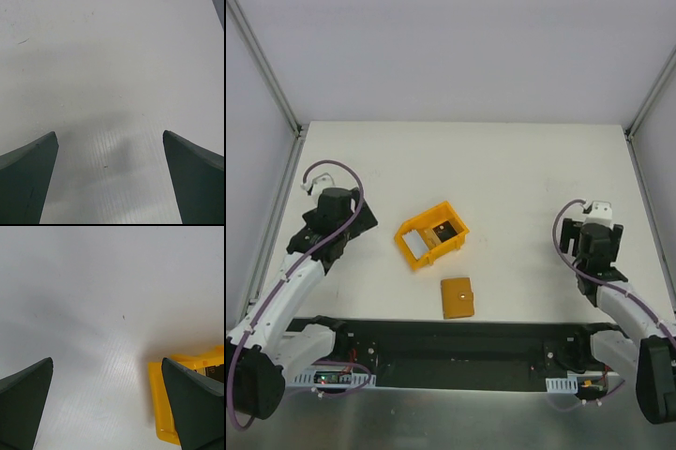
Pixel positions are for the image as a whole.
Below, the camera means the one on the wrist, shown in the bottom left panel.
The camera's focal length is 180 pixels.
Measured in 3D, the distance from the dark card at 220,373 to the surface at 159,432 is 15.6 centimeters.
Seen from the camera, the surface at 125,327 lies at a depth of 28.3 centimeters.
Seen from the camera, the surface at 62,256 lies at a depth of 26.0 centimeters.
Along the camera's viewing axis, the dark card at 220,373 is 32.6 centimeters out.
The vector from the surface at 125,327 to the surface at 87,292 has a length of 7.7 centimeters.
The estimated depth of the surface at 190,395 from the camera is 9.9 centimeters.
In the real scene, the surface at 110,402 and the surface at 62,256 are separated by 22.8 centimeters, point to point.
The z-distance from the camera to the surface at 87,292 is 26.9 centimeters.
